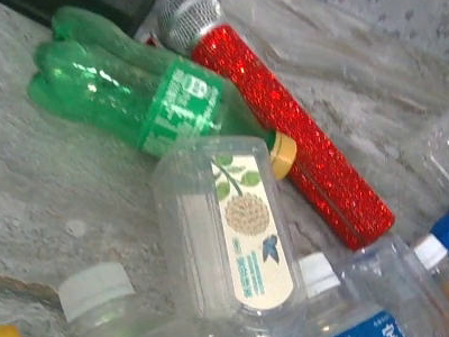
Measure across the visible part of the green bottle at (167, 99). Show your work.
Real size ≈ 5.8 cm
Edge pixels: (143, 150), (187, 59)
Size in the image = √((187 − 143)² + (150 − 59)²) = 101 px
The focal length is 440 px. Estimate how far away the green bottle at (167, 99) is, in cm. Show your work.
Distance = focal length × real size ÷ size in the image = 440 × 5.8 ÷ 101 = 25.3 cm
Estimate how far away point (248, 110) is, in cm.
27.2
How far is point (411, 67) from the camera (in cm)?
51.3
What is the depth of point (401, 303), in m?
0.258
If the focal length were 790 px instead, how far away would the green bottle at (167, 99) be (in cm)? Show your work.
Distance = focal length × real size ÷ size in the image = 790 × 5.8 ÷ 101 = 45.4 cm
